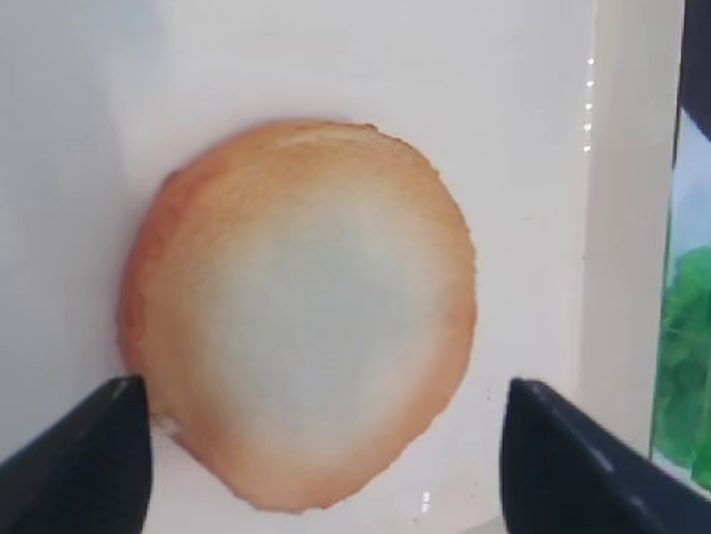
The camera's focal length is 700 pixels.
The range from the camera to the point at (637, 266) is 9.2 in.
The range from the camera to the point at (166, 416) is 6.0 in.
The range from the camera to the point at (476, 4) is 7.4 in.
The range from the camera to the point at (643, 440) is 9.9 in.
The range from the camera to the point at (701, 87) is 8.9 in.
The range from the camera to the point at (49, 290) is 5.6 in.
